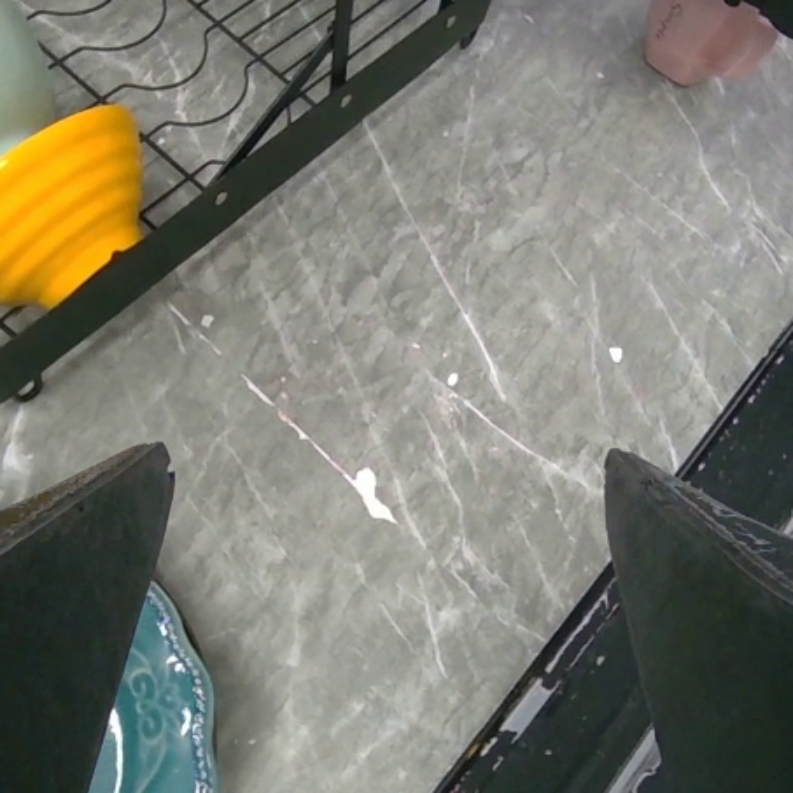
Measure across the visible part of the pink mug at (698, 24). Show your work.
Actual size: about 8.4 cm
Endpoints: (652, 2), (763, 57)
Size in the image = sqrt((763 - 652)^2 + (57 - 2)^2) = 124 px
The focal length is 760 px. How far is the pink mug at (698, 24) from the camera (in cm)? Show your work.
Depth = focal length * actual size / size in the image = 760 * 8.4 / 124 = 51.5 cm
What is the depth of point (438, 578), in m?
0.400
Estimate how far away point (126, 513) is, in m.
0.127
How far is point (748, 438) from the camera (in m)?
0.464
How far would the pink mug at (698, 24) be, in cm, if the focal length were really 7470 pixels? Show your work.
Depth = focal length * actual size / size in the image = 7470 * 8.4 / 124 = 506.0 cm
